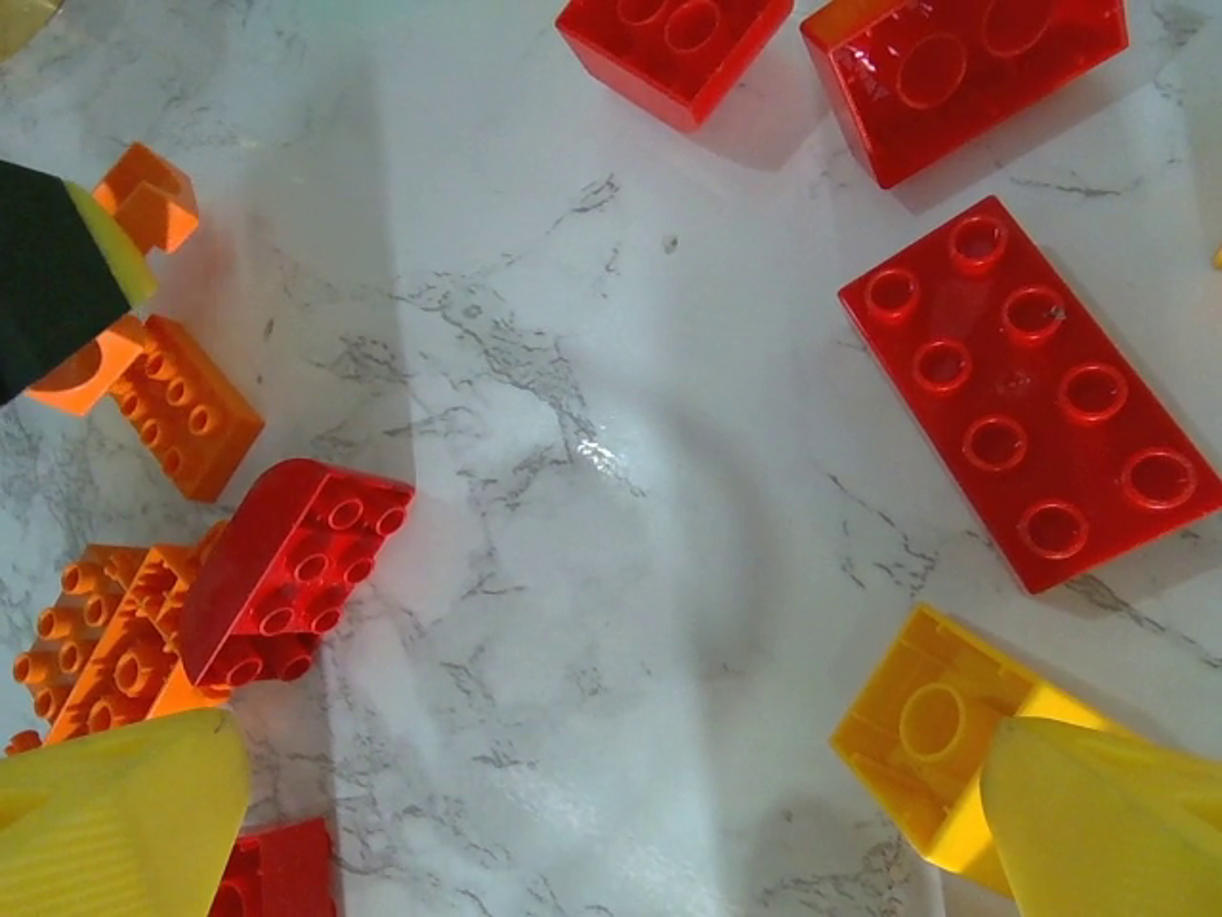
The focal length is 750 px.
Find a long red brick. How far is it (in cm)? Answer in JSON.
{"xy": [1032, 392], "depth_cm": 12.2}
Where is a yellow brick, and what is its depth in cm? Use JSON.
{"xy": [927, 736], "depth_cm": 12.2}
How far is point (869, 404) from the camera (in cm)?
15.4
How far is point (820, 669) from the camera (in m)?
0.15
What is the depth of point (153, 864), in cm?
7.7
